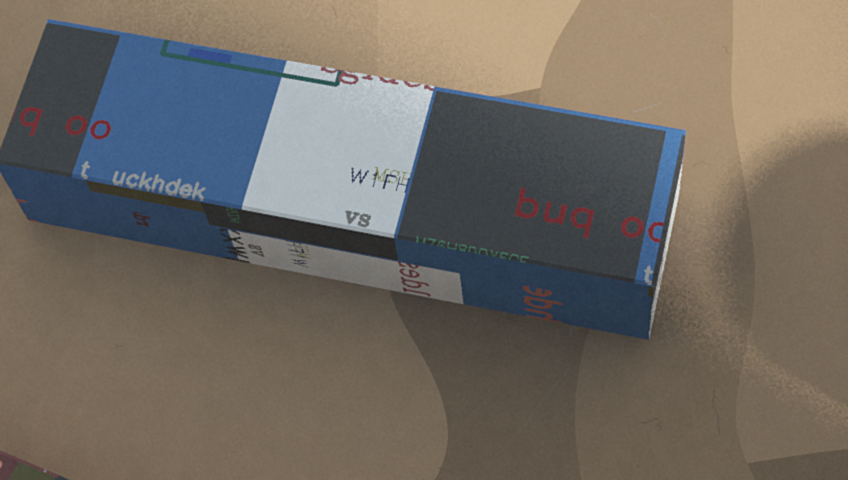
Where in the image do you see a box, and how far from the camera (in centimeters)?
[347,176], 51.7 centimeters

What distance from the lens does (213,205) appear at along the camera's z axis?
20.39 inches

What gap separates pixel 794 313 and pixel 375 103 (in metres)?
0.13

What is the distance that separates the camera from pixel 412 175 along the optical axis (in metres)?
0.52

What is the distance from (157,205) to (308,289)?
0.05m

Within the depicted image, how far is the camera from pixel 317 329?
21.23 inches

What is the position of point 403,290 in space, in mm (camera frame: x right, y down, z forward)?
(-6, 14, 540)

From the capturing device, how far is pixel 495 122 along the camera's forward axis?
1.709ft

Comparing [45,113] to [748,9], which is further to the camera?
[748,9]

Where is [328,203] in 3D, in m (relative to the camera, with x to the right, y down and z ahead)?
(-0.025, -0.010, 0.514)

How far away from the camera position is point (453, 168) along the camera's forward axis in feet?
1.69

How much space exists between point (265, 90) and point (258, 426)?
9.1cm

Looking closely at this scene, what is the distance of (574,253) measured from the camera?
50.3 cm

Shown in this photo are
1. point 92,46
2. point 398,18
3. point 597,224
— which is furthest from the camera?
point 398,18

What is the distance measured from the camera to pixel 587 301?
1.695ft

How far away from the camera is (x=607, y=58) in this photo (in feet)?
1.87

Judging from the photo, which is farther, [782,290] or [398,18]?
[398,18]

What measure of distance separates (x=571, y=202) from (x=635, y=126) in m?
0.03
